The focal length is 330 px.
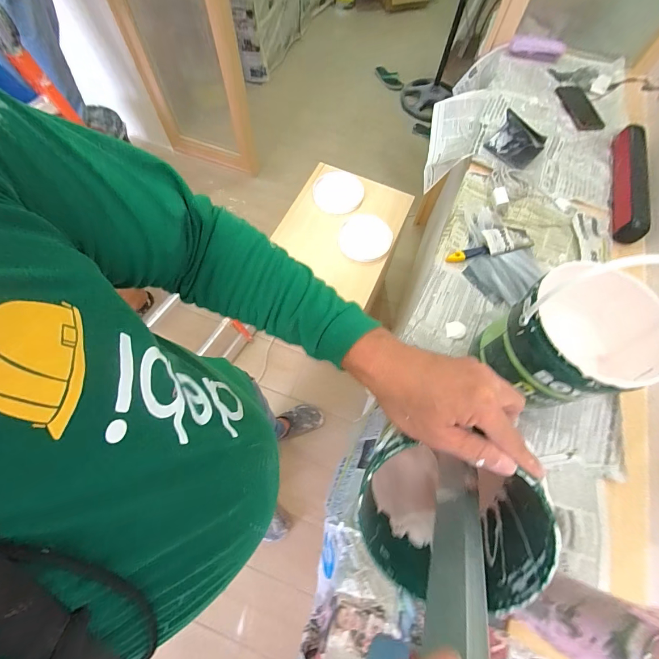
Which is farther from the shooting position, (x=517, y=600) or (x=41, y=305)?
(x=517, y=600)

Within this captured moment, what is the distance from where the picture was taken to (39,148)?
0.184 meters

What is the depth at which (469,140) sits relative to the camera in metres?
0.922

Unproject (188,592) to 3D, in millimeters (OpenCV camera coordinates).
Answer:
(-116, 217, 269)

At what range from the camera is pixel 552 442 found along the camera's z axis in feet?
1.782

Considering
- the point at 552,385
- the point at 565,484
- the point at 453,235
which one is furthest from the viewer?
the point at 453,235

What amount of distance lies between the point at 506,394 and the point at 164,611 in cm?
32.3

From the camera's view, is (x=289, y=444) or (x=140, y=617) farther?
(x=289, y=444)

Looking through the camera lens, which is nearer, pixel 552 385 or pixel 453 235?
pixel 552 385

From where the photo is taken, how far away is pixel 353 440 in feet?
2.188

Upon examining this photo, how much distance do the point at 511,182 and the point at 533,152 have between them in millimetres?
128

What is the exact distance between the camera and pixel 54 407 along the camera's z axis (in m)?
0.155

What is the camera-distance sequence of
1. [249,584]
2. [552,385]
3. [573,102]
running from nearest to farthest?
[552,385] → [573,102] → [249,584]

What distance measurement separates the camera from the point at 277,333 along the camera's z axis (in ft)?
1.051

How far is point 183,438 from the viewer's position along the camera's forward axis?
0.239 meters

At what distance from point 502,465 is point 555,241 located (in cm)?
65.9

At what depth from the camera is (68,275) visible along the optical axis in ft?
0.563

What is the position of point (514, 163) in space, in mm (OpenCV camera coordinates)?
(456, -411, 807)

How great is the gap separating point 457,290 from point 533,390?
10.08 inches

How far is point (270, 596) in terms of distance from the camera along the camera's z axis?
1158 millimetres

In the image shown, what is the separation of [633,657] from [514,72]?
129.5cm

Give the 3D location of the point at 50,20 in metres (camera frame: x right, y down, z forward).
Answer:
(-0.989, -1.093, 1.157)

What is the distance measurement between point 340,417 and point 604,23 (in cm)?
178.4
